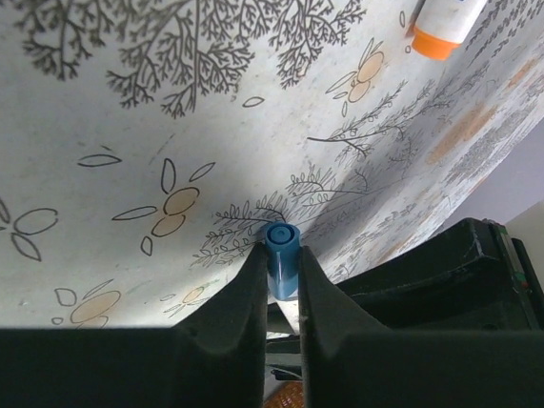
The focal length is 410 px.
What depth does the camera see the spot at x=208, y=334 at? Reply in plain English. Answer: The spot at x=208, y=334 appears at a camera distance of 73 millimetres.
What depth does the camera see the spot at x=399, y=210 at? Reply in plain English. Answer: The spot at x=399, y=210 appears at a camera distance of 294 millimetres.
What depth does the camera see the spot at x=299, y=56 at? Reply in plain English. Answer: The spot at x=299, y=56 appears at a camera distance of 84 millimetres.
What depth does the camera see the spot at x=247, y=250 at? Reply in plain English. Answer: The spot at x=247, y=250 appears at a camera distance of 147 millimetres.
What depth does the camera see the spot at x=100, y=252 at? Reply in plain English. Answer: The spot at x=100, y=252 appears at a camera distance of 89 millimetres.
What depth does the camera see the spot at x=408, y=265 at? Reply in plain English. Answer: The spot at x=408, y=265 appears at a camera distance of 184 millimetres.
